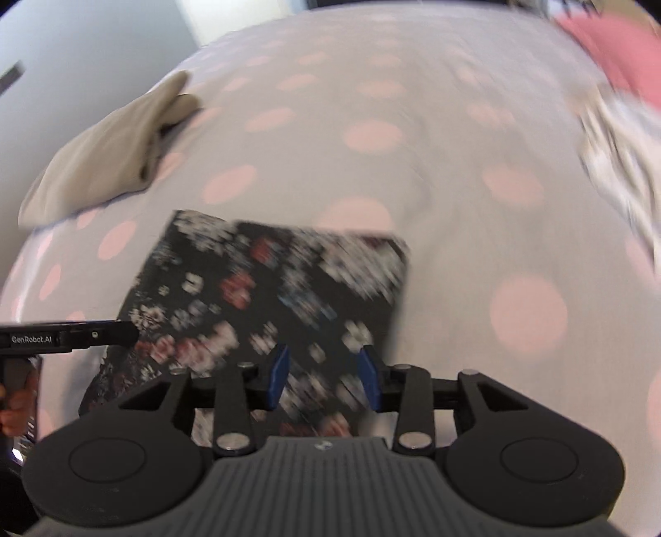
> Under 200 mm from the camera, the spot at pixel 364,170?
No.
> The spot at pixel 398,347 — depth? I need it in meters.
0.200 m.
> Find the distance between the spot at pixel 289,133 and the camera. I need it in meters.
0.353 m.
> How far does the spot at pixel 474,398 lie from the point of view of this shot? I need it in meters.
0.072 m.
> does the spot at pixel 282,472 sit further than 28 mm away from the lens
Yes.
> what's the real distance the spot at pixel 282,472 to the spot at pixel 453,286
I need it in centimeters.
19.5 cm.
